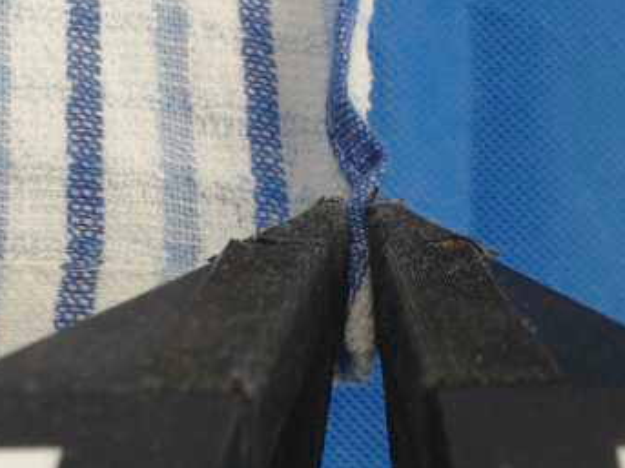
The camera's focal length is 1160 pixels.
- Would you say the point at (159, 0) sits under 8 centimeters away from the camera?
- No
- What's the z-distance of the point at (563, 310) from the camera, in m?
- About 0.112 meters from the camera.
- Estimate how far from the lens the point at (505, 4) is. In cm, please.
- Its depth is about 19.8 centimeters.
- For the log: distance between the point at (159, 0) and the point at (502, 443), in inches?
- It comes to 4.9 inches.
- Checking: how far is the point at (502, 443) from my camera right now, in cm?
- Looks like 7.8 centimeters.
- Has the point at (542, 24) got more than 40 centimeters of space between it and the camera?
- No
